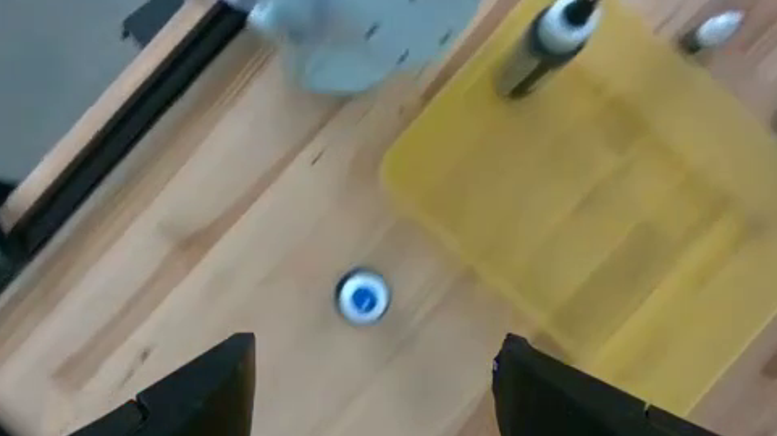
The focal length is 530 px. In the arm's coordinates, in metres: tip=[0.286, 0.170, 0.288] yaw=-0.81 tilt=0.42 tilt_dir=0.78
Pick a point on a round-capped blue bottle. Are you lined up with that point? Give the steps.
Round-capped blue bottle: at (364, 294)
Going straight down, the gripper lands at: (354, 324)
Offset right in the picture ≈ 0.008 m
Offset up in the picture ≈ 0.023 m
Picture right, in the arm's axes = (cos(yaw), sin(yaw)) = (cos(-0.81), sin(-0.81)) = (0.689, -0.724)
Picture up, in the arm's axes = (-sin(yaw), cos(yaw)) = (0.724, 0.689)
Move = offset right × picture right + offset up × picture up = 0.008 × (0.689, -0.724) + 0.023 × (0.724, 0.689) = (0.022, 0.010) m
Goal = tip + move = (0.286, 0.170) + (0.022, 0.010) = (0.308, 0.180) m
Length of the move = √(0.022² + 0.010²) = 0.024 m
Lined up (within 0.02 m)? 0.024 ≥ 0.02, so no
